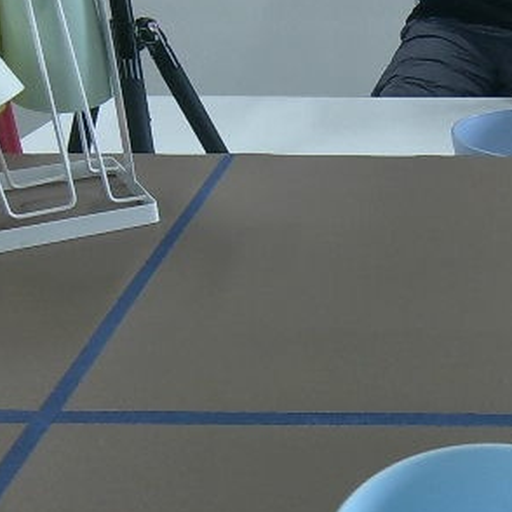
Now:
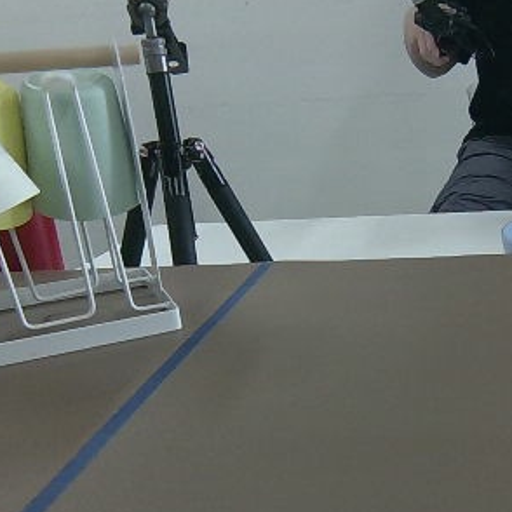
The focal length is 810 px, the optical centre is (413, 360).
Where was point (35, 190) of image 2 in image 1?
[21, 86]
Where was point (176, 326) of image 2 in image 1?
[154, 219]
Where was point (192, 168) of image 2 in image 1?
[145, 49]
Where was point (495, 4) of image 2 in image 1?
out of view
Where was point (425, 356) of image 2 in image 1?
[390, 257]
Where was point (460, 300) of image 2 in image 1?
[418, 202]
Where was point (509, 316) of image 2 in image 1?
[463, 220]
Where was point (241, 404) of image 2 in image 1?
[229, 298]
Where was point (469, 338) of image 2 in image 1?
[428, 241]
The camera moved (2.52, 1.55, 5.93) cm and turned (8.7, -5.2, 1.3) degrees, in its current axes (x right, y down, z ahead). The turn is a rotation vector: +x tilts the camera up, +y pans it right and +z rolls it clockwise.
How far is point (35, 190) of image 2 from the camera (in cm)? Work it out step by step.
Same point in image 1: (21, 86)
Lens distortion: small
Without the rotation = (21, 86) rotated by (-8.7, 5.2, -1.3) degrees = (116, 232)
Parallax in x = 116 - 35 = 81 px
Pixels from centre = 116 - 413 = -297 px
Depth = (focal length * move right - pixels from centre * move ahead) / parallax = (810 * 2.52 - (-297) * 5.93) / 81 = (2041.2 - (-1761.21)) / 81 = 3802.41 / 81 = 46.9 cm
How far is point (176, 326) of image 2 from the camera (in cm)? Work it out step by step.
Same point in image 1: (154, 219)
Lens distortion: small
Without the rotation = (154, 219) rotated by (-8.7, 5.2, -1.3) degrees = (234, 350)
Parallax in x = 234 - 176 = 58 px
Pixels from centre = 234 - 413 = -179 px
Depth = (focal length * move right - pixels from centre * move ahead) / parallax = (810 * 2.52 - (-179) * 5.93) / 58 = (2041.2 - (-1061.47)) / 58 = 3102.67 / 58 = 53.5 cm
